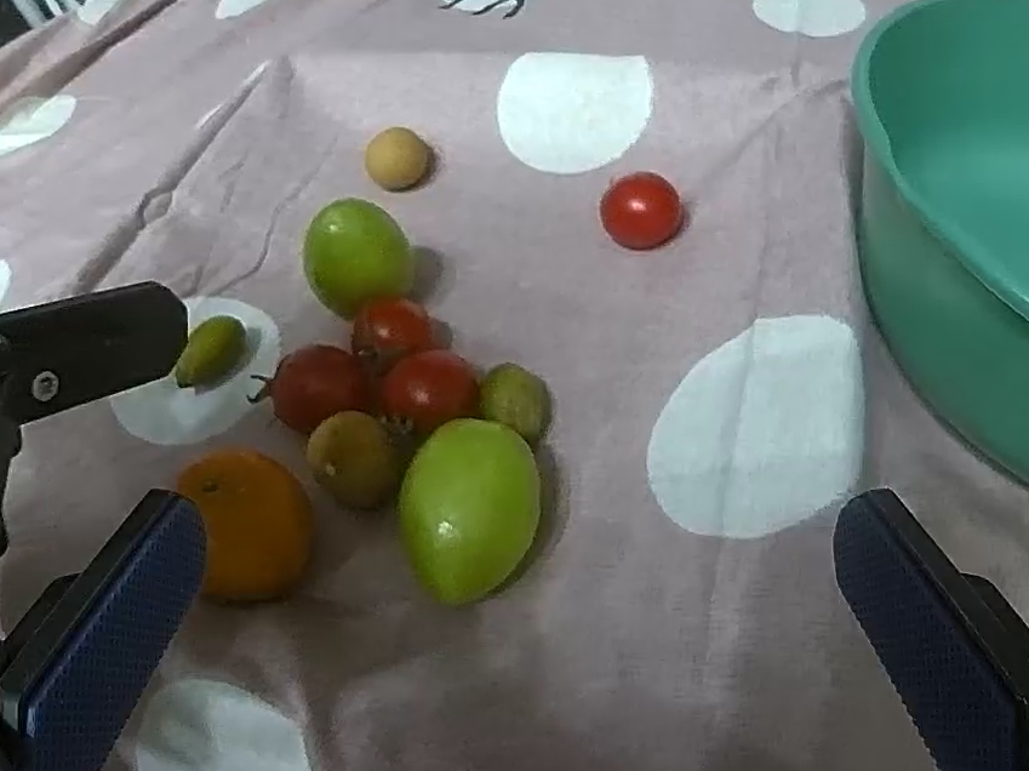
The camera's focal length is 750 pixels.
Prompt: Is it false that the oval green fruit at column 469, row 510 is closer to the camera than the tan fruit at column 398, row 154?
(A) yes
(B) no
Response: B

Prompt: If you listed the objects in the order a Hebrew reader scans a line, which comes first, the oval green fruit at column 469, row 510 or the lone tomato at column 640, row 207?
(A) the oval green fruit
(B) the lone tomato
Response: B

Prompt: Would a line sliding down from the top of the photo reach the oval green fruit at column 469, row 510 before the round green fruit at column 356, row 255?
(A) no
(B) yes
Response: A

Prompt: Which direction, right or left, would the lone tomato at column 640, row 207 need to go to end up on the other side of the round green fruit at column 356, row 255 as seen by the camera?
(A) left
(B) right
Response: A

